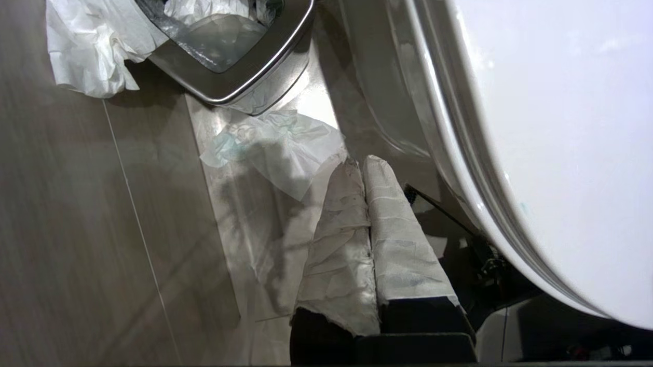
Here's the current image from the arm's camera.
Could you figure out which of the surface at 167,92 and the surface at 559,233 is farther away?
surface at 167,92
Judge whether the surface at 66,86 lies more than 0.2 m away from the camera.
yes
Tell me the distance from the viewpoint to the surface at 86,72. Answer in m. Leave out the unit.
0.329
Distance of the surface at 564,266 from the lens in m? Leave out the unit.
0.253
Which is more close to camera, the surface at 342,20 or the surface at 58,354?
surface at 58,354
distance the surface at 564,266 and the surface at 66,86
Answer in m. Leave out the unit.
0.456
